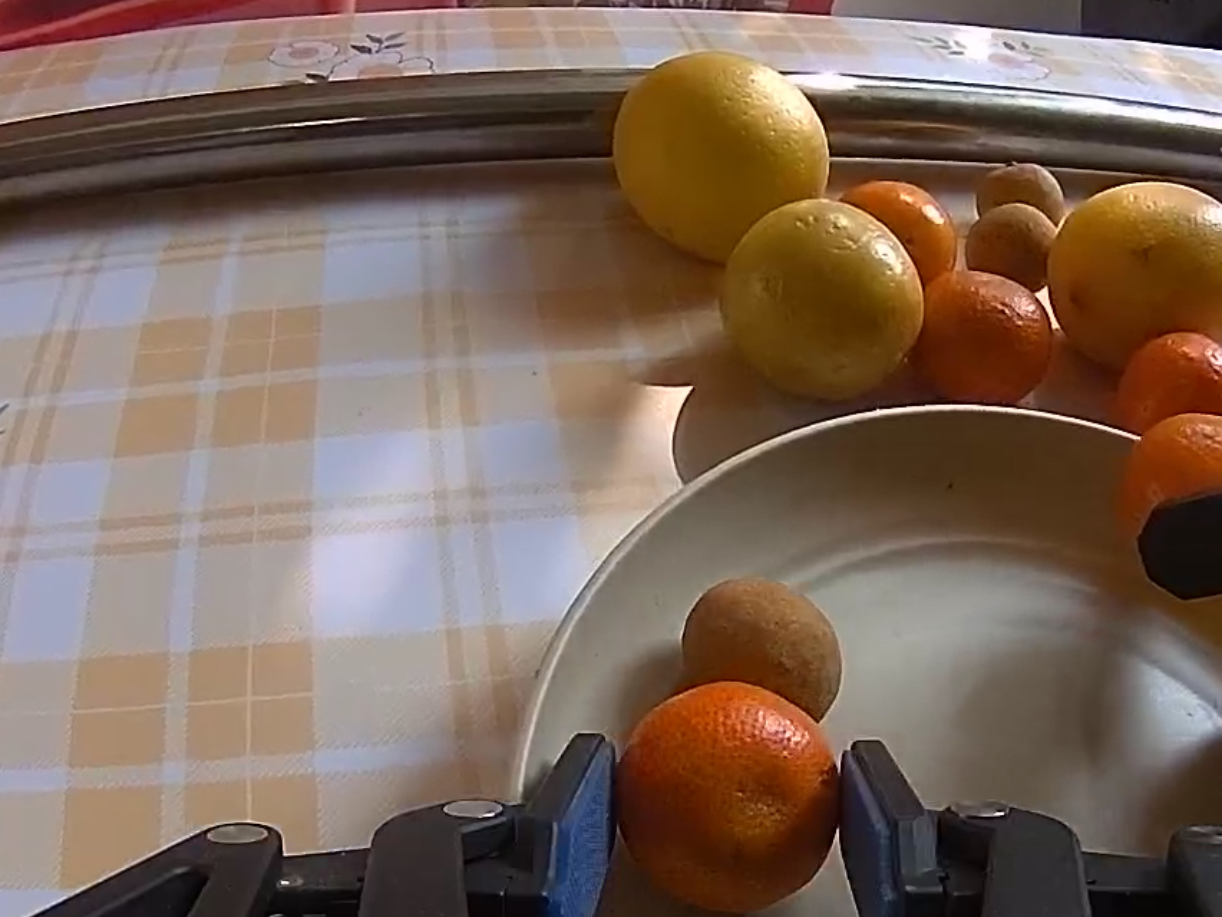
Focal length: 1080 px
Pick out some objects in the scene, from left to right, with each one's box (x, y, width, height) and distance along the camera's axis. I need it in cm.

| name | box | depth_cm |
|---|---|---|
| yellow citrus fruit | [612, 52, 217, 211] | 26.1 |
| brown round fruit | [614, 682, 225, 232] | 14.0 |
| brown round fruit | [681, 578, 161, 142] | 17.2 |
| yellow citrus fruit | [720, 199, 204, 201] | 23.5 |
| brown round fruit | [840, 179, 118, 108] | 27.0 |
| brown round fruit | [912, 270, 142, 135] | 25.2 |
| brown round fruit | [964, 202, 92, 89] | 29.5 |
| brown round fruit | [975, 162, 92, 63] | 31.1 |

